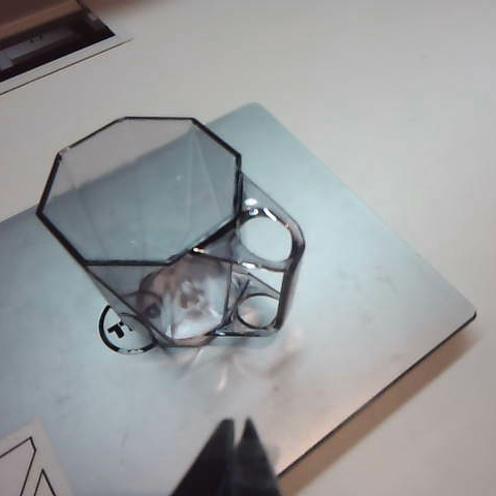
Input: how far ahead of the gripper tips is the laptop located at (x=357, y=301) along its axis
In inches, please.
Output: 6.4 in.
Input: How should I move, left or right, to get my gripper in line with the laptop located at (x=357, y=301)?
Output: Right.
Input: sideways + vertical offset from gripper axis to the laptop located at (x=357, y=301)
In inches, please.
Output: Right 2.0 in; down 3.2 in.
